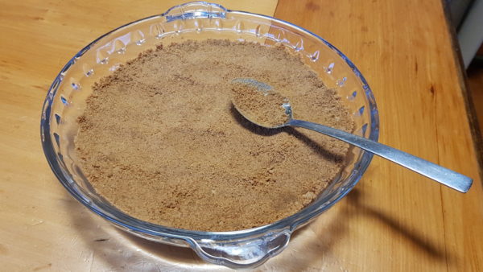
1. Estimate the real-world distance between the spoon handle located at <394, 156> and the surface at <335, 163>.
5.3 cm
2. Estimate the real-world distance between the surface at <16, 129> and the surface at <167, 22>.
17.2 cm
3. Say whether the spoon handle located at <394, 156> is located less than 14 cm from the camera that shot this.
no
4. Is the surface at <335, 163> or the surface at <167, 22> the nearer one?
the surface at <335, 163>
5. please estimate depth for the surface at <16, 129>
43.2 cm
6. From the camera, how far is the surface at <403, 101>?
46.3 cm
